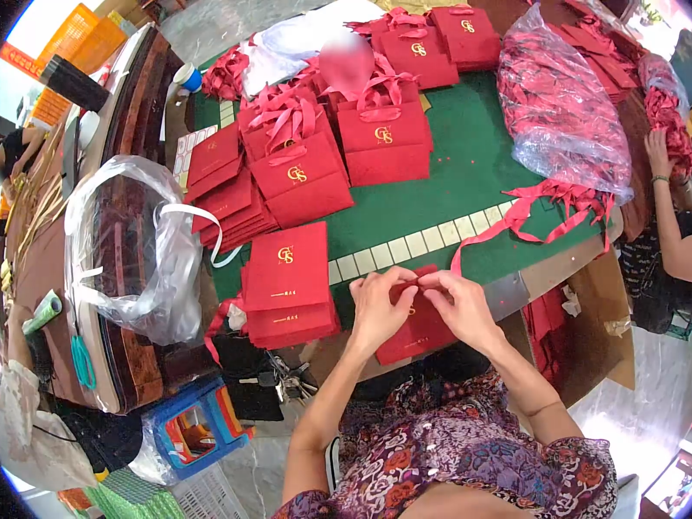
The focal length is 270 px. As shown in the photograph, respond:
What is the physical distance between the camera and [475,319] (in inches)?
12.22

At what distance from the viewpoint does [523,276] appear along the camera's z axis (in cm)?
40.1

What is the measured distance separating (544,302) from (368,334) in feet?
2.27

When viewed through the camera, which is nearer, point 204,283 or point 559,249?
point 559,249

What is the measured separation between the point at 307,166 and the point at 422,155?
0.649 feet

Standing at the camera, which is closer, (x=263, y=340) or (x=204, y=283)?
(x=263, y=340)

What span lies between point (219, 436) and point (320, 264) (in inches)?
34.01

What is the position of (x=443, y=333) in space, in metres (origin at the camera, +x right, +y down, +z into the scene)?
(0.163, 0.125, 0.418)

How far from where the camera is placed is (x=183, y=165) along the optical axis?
21.63 inches

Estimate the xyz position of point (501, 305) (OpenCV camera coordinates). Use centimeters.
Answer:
(27.5, 8.3, 41.0)

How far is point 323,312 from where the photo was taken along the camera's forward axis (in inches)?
15.37

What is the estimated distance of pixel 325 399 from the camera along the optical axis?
0.34 m

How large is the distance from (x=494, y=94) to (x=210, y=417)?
4.237ft

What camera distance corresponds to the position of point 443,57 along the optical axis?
1.322ft

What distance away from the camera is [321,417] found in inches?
13.26

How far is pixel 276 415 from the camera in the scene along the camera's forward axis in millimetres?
463

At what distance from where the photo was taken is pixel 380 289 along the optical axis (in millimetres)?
353

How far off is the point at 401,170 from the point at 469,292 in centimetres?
24.0

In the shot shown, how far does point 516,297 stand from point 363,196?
0.33m

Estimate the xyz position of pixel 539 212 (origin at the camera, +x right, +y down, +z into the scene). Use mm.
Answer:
(361, -87, 397)
